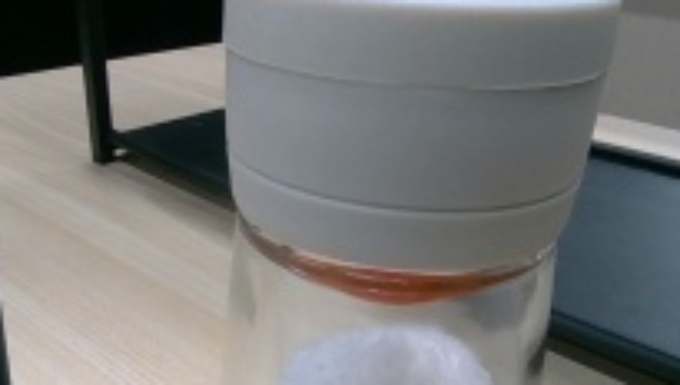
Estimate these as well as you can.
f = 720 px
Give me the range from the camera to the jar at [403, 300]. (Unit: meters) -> 0.103 meters
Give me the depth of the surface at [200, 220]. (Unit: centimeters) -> 35.5 centimeters
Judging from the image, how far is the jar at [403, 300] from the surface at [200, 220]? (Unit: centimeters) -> 26.4 centimeters
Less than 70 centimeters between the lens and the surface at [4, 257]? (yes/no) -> yes
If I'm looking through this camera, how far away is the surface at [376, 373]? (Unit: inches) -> 4.2 inches
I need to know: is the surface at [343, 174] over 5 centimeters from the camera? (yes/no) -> yes
